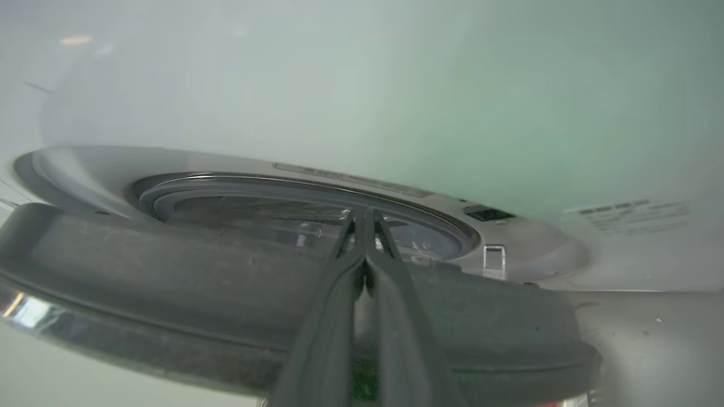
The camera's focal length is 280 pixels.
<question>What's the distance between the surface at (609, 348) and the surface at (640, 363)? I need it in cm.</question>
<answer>4.3</answer>
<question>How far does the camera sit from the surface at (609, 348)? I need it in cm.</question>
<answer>42.5</answer>
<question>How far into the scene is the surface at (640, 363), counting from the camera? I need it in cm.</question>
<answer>40.0</answer>
